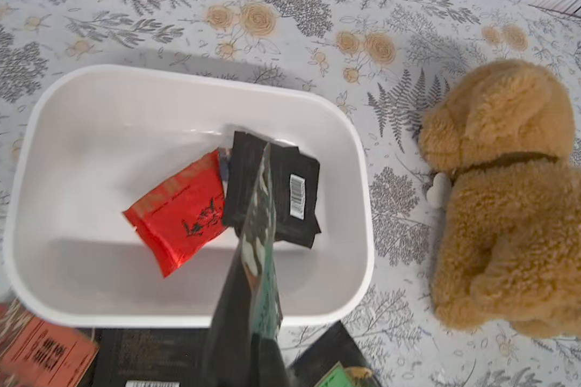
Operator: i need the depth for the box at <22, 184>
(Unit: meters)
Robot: Around 0.222 m.
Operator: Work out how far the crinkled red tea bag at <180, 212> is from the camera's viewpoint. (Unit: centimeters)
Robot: Around 27.9 cm.
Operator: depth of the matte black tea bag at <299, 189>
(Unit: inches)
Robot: Around 12.7 in.
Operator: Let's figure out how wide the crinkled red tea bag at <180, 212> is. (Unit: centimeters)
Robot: Around 7.1 cm.
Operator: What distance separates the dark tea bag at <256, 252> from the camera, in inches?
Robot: Around 4.7 in.
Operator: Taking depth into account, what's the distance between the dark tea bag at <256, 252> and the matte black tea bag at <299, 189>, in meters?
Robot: Around 0.207 m.
